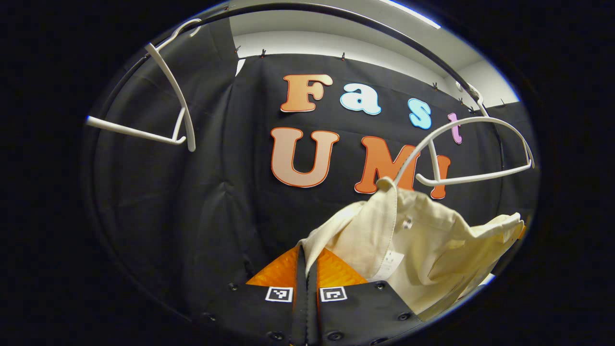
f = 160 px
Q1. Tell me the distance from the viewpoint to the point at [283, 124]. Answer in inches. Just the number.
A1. 29.5

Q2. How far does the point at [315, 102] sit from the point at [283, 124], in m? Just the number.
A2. 0.223

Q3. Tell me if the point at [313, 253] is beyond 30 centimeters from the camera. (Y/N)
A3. N

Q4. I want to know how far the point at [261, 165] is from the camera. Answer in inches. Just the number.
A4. 30.4

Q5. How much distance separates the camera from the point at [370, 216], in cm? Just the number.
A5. 13.8

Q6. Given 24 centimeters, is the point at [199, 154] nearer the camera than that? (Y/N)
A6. N

